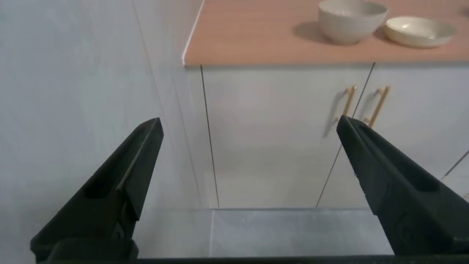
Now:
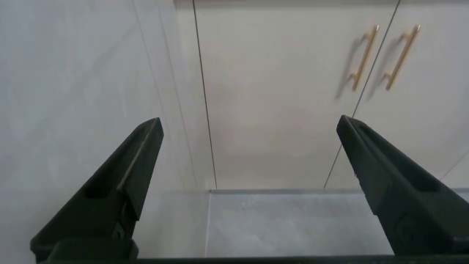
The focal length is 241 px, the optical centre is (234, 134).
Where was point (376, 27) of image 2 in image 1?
[354, 87]
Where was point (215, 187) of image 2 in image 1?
[218, 206]
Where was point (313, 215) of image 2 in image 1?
[307, 230]
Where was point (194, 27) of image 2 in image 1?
[201, 85]
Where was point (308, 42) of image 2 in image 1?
[298, 96]
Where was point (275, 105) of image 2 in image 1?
[270, 142]
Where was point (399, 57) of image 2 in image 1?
[377, 106]
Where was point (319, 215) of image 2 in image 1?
[313, 231]
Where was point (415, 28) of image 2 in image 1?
[388, 85]
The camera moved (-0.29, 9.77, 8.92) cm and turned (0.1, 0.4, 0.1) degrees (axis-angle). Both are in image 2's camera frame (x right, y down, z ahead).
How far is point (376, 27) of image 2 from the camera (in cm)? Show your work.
In image 1: (354, 87)
Lens distortion: small
Without the rotation = (354, 87) rotated by (-0.1, -0.4, -0.1) degrees = (352, 87)
Disparity in y = 87 - 27 = 60 px
Pixels from centre = 87 - 134 = -47 px
Depth = (focal length * move down - pixels from centre * move ahead) / disparity = (241 * 9.77 - (-47) * 8.92) / 60 = (2354.57 - (-419.24)) / 60 = 2773.81 / 60 = 46.2 cm
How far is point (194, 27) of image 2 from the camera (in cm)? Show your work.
In image 1: (201, 85)
Lens distortion: small
Without the rotation = (201, 85) rotated by (-0.1, -0.4, -0.1) degrees = (199, 85)
Disparity in y = 85 - 27 = 58 px
Pixels from centre = 85 - 134 = -49 px
Depth = (focal length * move down - pixels from centre * move ahead) / disparity = (241 * 9.77 - (-49) * 8.92) / 58 = (2354.57 - (-437.08)) / 58 = 2791.65 / 58 = 48.1 cm
